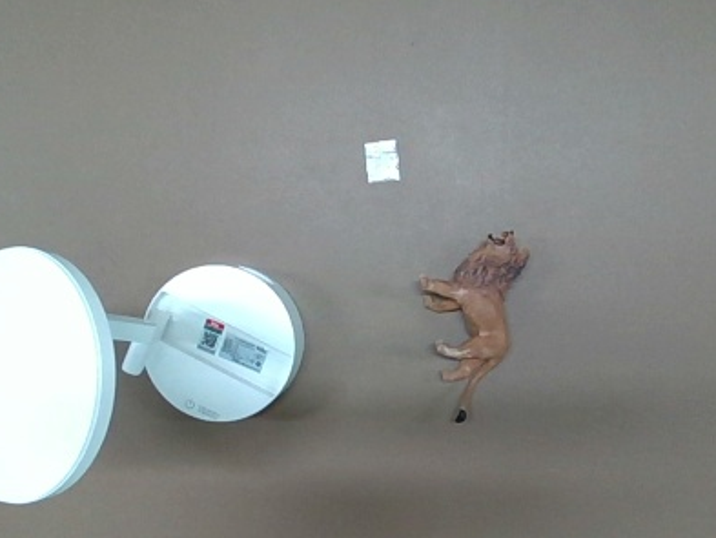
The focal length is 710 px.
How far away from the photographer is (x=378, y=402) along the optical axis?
54.4cm

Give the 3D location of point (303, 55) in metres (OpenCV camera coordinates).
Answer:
(-0.041, -0.158, 0.547)

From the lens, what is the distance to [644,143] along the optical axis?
1.718 feet

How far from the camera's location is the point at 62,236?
1.860 ft

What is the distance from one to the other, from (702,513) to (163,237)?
46.8cm

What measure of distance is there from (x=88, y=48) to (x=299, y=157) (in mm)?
186

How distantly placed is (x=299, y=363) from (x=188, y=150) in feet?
0.609

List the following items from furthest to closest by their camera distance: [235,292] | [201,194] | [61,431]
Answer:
[201,194] > [235,292] > [61,431]

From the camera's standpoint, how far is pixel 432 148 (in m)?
0.538

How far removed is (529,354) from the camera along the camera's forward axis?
53.3cm

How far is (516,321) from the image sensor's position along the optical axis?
1.751ft

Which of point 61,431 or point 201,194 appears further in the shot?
point 201,194

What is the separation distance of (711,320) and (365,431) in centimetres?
27.3

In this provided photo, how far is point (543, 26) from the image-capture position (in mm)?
530

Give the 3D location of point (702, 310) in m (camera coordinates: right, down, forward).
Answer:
(0.256, 0.031, 0.520)

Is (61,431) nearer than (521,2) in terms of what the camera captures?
Yes

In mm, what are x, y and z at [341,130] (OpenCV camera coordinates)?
(-12, -103, 545)

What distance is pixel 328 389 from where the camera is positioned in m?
0.548

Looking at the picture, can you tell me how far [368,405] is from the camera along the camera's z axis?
1.788 feet

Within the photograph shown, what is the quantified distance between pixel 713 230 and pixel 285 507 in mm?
389

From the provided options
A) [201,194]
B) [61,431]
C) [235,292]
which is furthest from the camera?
[201,194]

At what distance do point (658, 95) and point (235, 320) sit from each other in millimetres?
348

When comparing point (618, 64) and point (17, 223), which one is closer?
point (618, 64)
